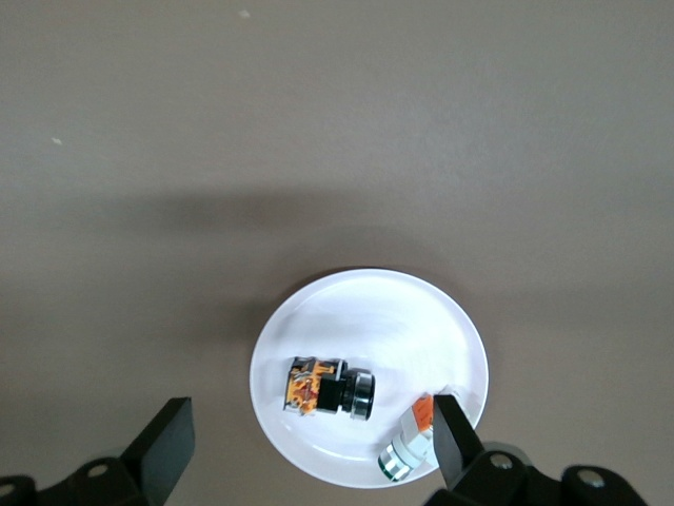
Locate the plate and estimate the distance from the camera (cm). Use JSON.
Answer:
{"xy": [368, 317], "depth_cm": 32.3}

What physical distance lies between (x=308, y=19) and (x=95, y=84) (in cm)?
16.2

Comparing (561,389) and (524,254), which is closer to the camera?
(524,254)

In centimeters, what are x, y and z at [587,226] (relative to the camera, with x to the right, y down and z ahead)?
(18.9, -2.2, 30.8)

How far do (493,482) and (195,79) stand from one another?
11.92 inches

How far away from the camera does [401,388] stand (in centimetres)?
33.4

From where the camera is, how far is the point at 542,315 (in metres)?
0.322

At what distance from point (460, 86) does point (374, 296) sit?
6.56 inches

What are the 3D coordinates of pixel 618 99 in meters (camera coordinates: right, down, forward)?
(0.201, -0.112, 0.291)

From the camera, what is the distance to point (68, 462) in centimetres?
35.4

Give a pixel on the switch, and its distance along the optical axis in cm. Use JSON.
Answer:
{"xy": [328, 386], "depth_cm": 30.5}

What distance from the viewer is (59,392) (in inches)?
13.47

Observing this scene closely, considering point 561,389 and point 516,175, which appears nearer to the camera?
point 516,175

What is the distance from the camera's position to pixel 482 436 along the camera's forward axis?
34.4 centimetres

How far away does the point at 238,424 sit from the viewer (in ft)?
1.133

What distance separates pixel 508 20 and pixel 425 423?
0.974 feet

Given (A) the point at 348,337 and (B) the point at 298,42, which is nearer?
(B) the point at 298,42

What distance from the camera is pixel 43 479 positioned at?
35.6 centimetres

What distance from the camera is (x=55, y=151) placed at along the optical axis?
0.305 metres
